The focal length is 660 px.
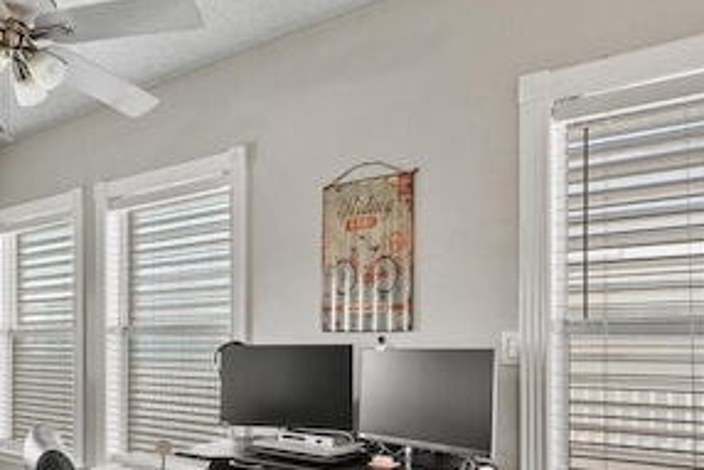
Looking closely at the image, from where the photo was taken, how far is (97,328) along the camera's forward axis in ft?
11.9

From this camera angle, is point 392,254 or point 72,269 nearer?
point 392,254

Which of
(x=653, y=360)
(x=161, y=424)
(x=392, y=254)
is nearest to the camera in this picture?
(x=653, y=360)

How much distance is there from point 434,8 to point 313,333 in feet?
4.38

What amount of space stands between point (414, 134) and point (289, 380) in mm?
1067

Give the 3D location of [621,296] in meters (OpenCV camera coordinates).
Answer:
(0.84, 0.22, 2.32)

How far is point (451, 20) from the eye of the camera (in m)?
2.72

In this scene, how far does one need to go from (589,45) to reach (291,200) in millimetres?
1237

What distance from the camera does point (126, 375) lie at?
3501mm

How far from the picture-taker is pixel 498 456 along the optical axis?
94.6 inches

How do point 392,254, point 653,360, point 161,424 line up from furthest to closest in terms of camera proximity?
point 161,424, point 392,254, point 653,360

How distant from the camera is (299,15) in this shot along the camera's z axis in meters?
2.96

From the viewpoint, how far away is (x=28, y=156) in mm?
4119

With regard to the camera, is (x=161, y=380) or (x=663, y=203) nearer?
(x=663, y=203)

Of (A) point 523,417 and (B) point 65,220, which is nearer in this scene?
(A) point 523,417

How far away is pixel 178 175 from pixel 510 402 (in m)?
1.94

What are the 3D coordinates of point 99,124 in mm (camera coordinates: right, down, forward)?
(-1460, -625, 3756)

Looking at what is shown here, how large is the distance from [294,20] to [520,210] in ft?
4.22

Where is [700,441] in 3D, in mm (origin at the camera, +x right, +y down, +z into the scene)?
(1026, 642, 2141)

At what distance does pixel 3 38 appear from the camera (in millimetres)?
1984

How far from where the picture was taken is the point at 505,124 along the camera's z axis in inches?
100

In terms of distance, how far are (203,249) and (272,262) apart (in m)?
0.50

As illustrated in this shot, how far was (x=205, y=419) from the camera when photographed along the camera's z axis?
317 centimetres
